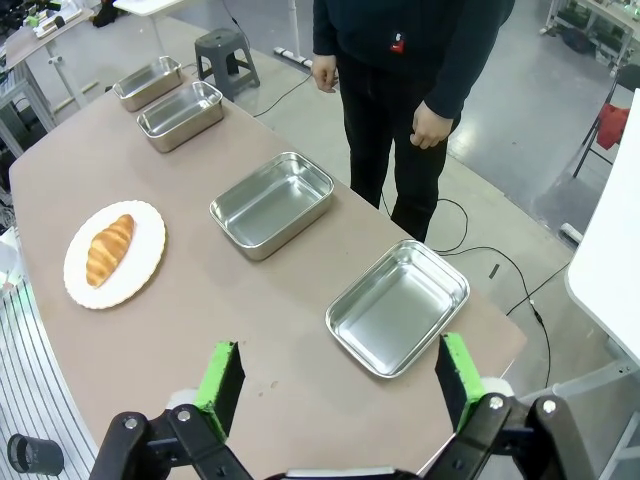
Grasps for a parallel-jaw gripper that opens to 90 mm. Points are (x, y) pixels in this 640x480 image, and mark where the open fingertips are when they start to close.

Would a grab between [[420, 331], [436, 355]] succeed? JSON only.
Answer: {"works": true}

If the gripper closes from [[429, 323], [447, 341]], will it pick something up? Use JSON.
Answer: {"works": true}

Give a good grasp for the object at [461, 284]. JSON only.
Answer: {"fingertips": [[379, 248], [383, 291]]}

